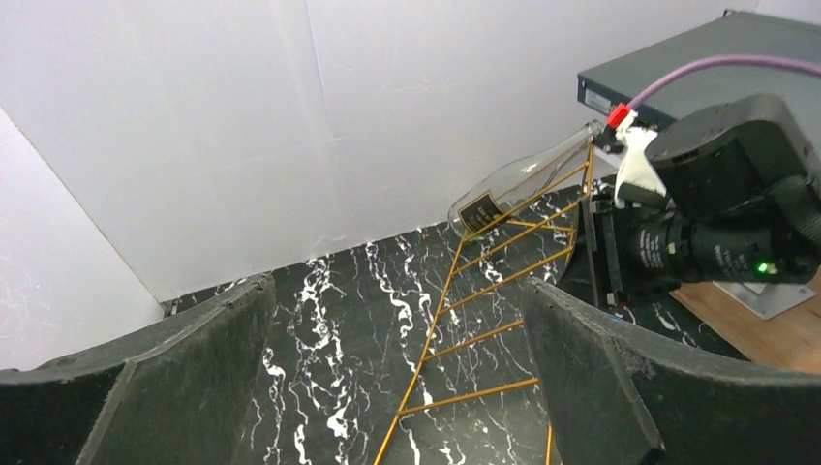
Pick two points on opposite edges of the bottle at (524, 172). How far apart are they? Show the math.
True size ~ 6.4 cm
Opposite edges: (516, 160), (538, 192)
Apparent size = sqrt((538 - 516)**2 + (192 - 160)**2) = 39 px
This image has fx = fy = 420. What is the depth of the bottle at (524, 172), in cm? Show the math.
Depth = focal length * true size / apparent size = 420 * 6.4 / 39 = 68.9 cm
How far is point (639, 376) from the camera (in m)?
0.078
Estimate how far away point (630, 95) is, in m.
0.518
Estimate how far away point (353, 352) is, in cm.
64.8
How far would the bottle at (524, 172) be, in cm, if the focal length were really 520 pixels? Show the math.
Depth = focal length * true size / apparent size = 520 * 6.4 / 39 = 85.3 cm
